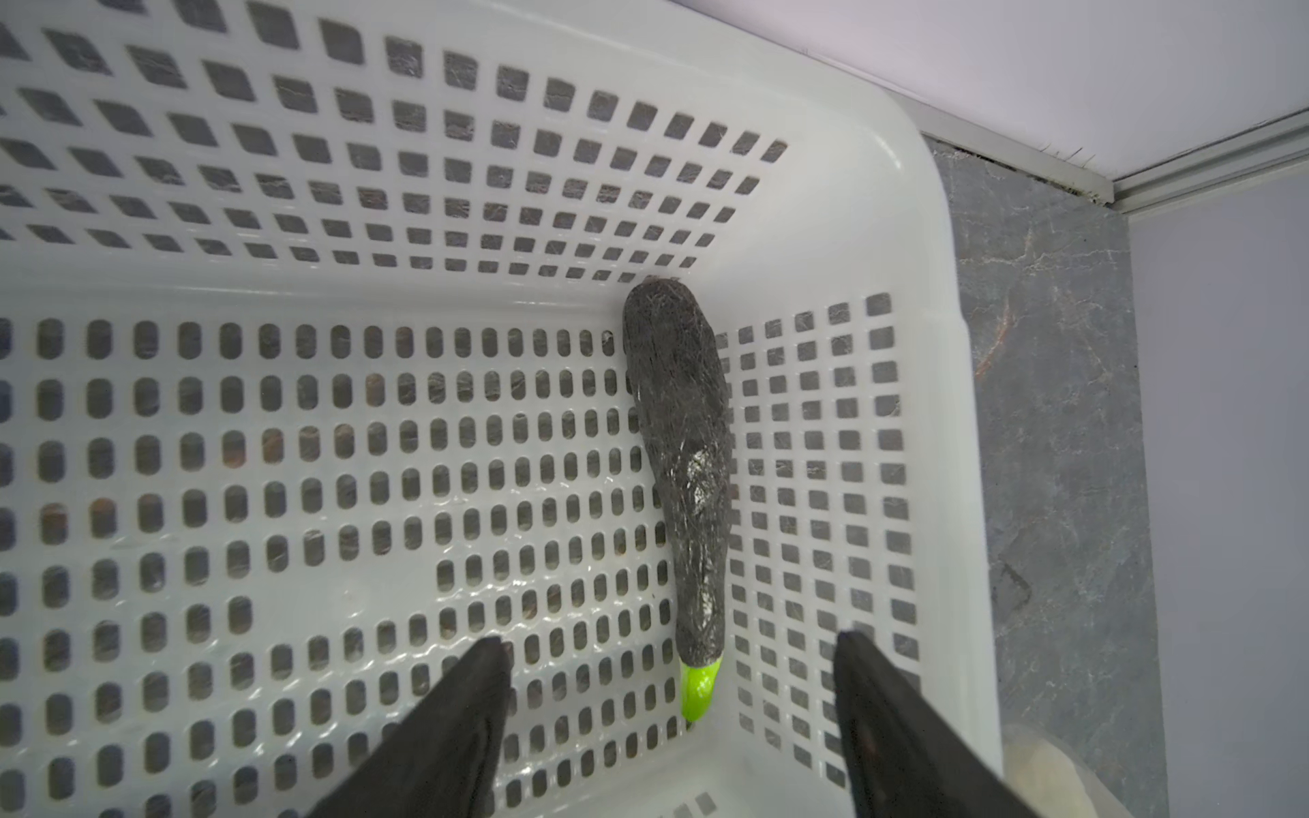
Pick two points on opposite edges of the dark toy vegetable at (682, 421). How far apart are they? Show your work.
Real size ≈ 14.3 cm
Endpoints: (659, 278), (722, 656)
Size in pixels = √((722 - 659)² + (656 - 278)²) = 383 px
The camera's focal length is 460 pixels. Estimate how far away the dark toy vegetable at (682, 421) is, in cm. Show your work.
Depth = focal length · real size / size in pixels = 460 · 14.3 / 383 = 17.2 cm
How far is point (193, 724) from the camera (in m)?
0.134
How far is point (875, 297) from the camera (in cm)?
14.1
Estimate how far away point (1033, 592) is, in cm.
33.7
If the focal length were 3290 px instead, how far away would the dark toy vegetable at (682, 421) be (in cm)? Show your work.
Depth = focal length · real size / size in pixels = 3290 · 14.3 / 383 = 122.8 cm
